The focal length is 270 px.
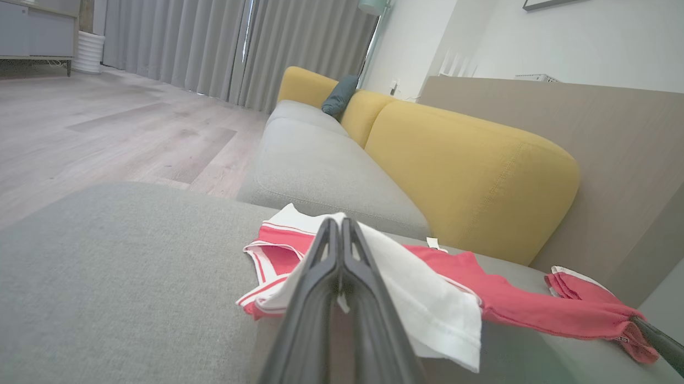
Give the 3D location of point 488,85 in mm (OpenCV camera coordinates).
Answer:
(698, -509, 1291)

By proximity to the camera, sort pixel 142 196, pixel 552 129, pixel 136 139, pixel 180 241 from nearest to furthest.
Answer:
pixel 180 241, pixel 142 196, pixel 552 129, pixel 136 139

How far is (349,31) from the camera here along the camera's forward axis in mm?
3511

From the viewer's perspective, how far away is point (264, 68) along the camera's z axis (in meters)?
3.515

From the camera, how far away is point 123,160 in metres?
1.240

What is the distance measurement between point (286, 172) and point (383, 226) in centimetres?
31.1

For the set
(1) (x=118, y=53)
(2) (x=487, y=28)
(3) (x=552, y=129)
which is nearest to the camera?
(3) (x=552, y=129)

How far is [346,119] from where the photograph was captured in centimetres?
238.8

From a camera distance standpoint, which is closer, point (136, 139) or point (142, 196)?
point (142, 196)

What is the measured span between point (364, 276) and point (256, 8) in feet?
13.175

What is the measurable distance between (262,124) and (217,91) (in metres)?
1.108

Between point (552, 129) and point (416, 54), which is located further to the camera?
point (416, 54)

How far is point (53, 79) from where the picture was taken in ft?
6.634

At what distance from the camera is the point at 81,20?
8.078 ft

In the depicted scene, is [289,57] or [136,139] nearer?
[136,139]

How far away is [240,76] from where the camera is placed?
11.479 feet

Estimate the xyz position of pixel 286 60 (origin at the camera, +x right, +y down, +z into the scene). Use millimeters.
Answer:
(-714, -1709, 3527)

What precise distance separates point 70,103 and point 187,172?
1175 mm

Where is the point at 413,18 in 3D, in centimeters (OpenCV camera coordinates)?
(63.3, -153.7, 240.9)

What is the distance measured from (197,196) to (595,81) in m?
1.486

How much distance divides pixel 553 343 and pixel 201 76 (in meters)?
4.050

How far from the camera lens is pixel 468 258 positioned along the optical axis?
488 millimetres

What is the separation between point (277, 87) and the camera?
3.616 metres
